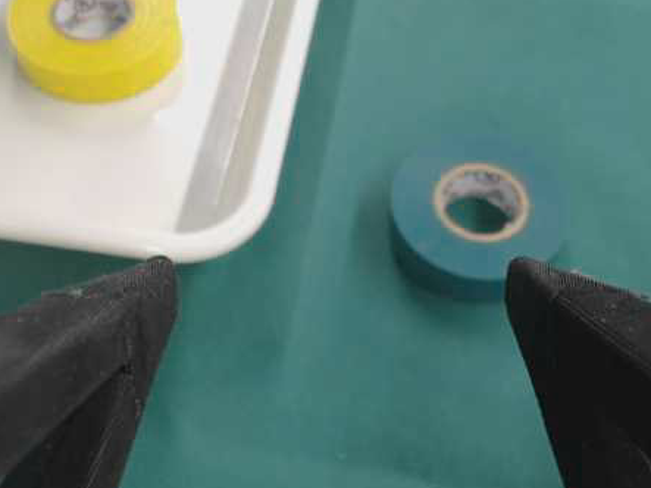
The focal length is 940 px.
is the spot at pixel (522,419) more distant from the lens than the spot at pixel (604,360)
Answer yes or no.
Yes.

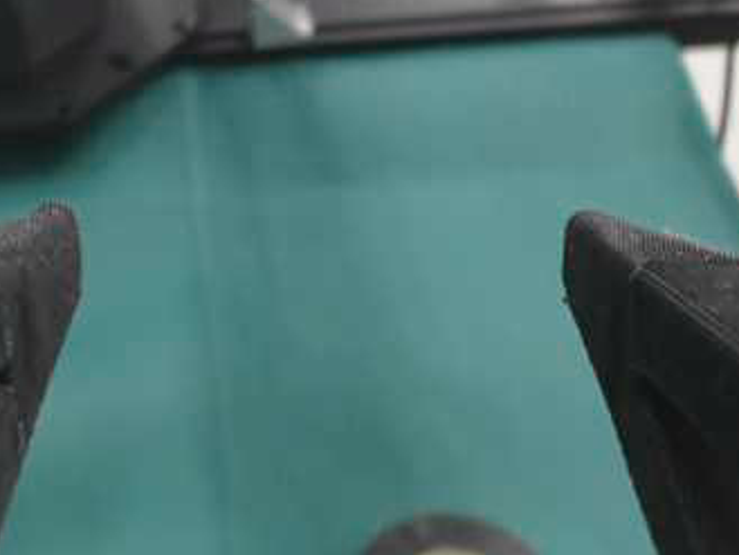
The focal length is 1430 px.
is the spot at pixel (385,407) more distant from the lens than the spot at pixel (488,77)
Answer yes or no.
No.

